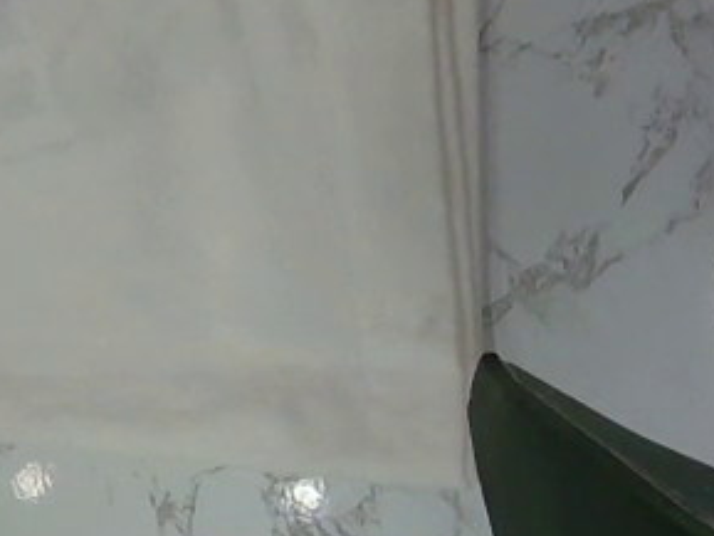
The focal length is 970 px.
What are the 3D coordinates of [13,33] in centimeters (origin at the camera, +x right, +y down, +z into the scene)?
(-9.4, -6.4, 25.3)

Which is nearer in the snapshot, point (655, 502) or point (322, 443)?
point (655, 502)

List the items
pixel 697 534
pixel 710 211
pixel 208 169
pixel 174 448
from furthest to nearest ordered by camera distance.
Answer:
pixel 174 448
pixel 208 169
pixel 710 211
pixel 697 534

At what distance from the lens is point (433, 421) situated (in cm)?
25.1

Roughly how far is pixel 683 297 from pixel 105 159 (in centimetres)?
14.8

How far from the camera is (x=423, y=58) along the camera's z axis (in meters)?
0.23

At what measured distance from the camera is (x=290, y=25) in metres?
0.23

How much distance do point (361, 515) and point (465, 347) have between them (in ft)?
0.18

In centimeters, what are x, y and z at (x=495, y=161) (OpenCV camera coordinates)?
(3.1, -2.5, 23.1)

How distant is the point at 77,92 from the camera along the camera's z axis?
25.3 centimetres

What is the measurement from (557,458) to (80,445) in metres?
0.20

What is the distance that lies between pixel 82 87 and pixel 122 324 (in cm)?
6.7

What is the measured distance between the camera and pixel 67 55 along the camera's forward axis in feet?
0.82

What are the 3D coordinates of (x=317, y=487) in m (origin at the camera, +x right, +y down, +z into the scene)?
(-0.012, 0.060, 0.264)

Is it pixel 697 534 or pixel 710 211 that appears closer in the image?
pixel 697 534

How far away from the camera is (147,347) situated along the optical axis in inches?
10.54

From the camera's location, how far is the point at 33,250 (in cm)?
27.0

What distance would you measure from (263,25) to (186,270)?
0.07 metres

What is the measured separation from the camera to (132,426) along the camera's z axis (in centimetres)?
27.5

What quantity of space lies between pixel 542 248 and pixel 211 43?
0.311 ft

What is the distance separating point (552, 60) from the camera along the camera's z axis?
223 mm

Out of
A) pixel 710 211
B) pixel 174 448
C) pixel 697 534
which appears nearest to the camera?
pixel 697 534

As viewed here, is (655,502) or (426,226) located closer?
(655,502)
